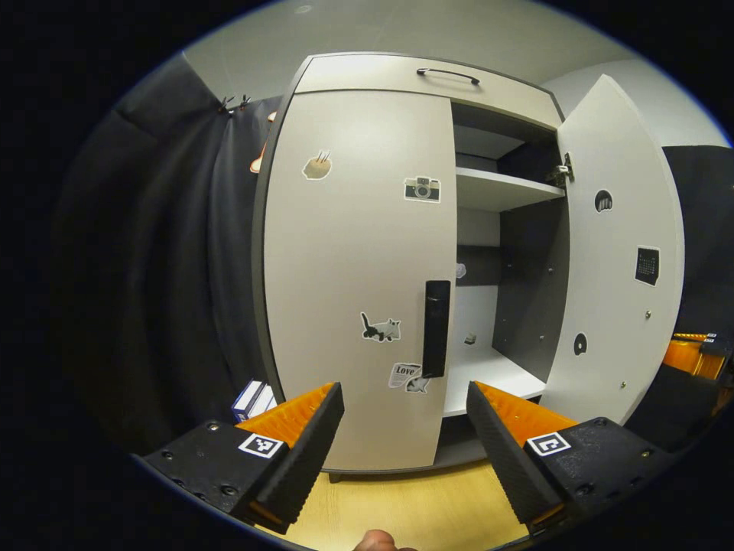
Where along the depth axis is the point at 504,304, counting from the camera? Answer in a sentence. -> The point at 504,304 has a depth from the camera of 21.8 in.
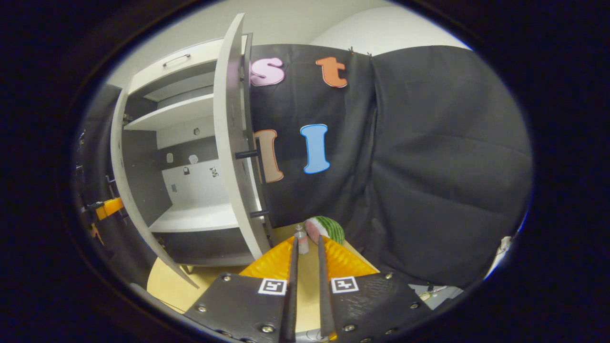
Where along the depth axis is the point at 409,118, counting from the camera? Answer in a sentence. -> The point at 409,118 has a depth from the camera of 17.6 in.
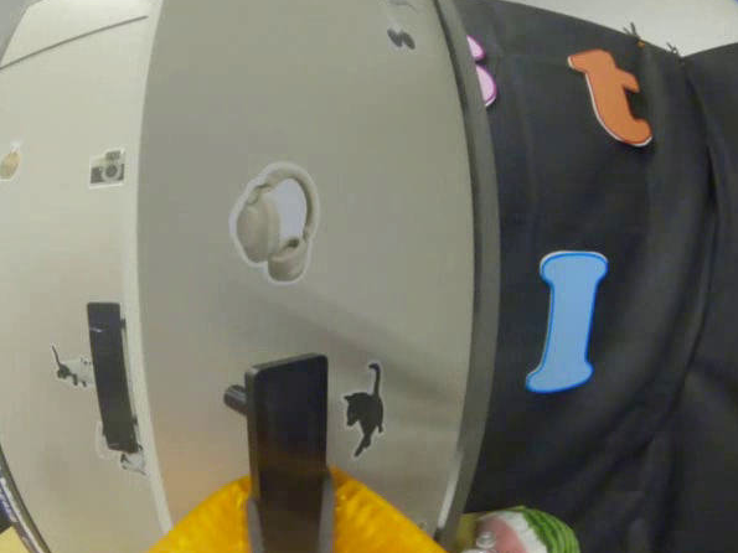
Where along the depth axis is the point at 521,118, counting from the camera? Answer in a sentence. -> The point at 521,118 has a depth from the camera of 19.1 in.
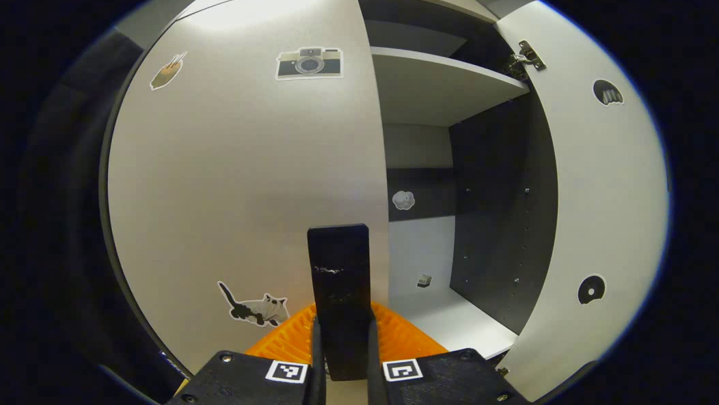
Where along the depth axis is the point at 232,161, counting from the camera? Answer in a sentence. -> The point at 232,161 has a depth from the camera of 4.8 in.
